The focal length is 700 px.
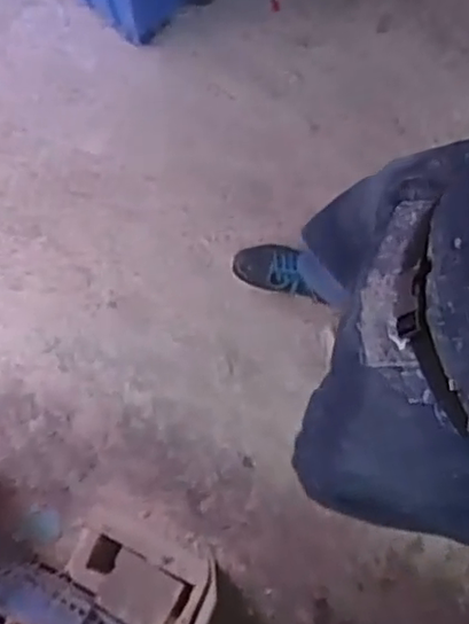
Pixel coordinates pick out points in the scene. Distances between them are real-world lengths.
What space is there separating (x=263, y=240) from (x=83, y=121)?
48.2 cm

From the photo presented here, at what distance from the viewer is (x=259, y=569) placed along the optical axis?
1484mm

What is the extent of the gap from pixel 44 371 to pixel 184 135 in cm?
59.8

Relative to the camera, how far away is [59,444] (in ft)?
4.92

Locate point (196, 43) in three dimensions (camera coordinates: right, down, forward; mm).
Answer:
(-87, -614, 1528)

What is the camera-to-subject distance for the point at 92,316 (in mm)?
1495

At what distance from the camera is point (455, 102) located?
63.23 inches

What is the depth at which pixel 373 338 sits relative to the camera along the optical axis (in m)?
0.65

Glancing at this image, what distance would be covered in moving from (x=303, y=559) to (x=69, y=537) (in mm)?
466

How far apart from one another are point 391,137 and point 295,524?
871mm

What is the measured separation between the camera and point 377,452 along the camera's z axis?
69.8cm

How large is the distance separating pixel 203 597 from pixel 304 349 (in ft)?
1.67

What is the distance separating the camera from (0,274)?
1.52m

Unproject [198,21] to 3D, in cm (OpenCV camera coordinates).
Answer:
(-8.1, -66.2, 151.7)

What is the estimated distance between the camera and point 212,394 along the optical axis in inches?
58.62

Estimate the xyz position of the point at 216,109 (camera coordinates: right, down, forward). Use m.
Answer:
(-0.043, -0.468, 1.565)

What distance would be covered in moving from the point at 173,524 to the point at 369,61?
1.10 m

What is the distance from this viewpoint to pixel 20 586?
1.28 metres
